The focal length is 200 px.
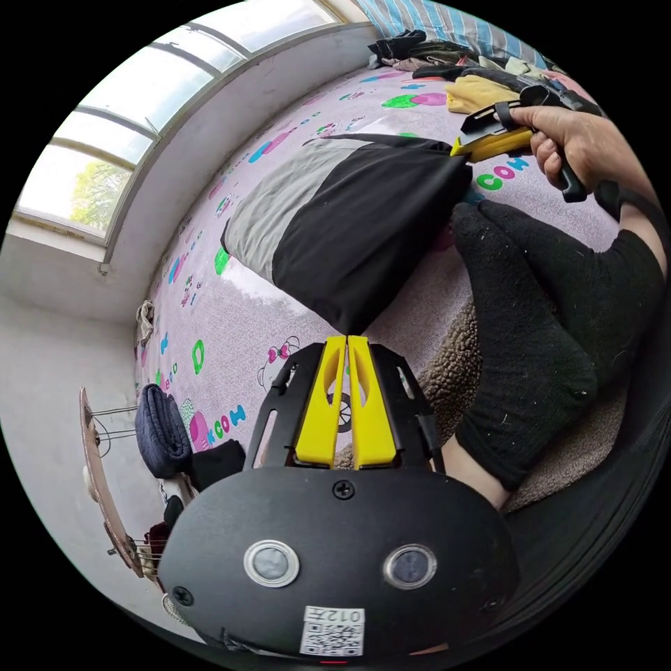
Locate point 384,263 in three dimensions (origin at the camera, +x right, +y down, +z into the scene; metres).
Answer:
(0.052, -0.090, 0.211)

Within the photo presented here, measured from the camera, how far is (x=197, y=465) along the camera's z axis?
47.4 centimetres

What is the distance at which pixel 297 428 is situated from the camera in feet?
0.234

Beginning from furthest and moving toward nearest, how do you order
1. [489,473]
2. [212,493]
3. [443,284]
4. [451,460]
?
[443,284] > [451,460] > [489,473] > [212,493]

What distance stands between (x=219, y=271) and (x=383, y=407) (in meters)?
0.683

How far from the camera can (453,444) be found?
164mm

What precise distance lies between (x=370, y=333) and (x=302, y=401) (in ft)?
0.719

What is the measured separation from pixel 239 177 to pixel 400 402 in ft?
3.796

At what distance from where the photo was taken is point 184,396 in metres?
0.589

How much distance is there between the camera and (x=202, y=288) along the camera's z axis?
1.989 feet

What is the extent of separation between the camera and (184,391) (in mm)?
594

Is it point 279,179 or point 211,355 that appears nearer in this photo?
point 279,179

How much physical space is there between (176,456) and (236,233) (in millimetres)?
735

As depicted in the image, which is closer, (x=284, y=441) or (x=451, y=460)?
(x=284, y=441)

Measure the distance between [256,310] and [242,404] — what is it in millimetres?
217

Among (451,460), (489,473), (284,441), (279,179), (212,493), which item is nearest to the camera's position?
(212,493)

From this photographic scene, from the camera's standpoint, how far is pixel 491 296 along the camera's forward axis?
0.146m

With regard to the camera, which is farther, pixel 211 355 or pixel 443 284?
pixel 211 355

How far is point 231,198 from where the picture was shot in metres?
0.662

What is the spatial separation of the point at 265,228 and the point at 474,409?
1.379ft

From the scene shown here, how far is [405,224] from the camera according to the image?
0.201m

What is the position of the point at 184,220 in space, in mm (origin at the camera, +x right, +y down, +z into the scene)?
(-1211, -962, 1082)

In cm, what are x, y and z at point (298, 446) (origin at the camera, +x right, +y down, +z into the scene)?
(-1.5, 3.8, 6.5)
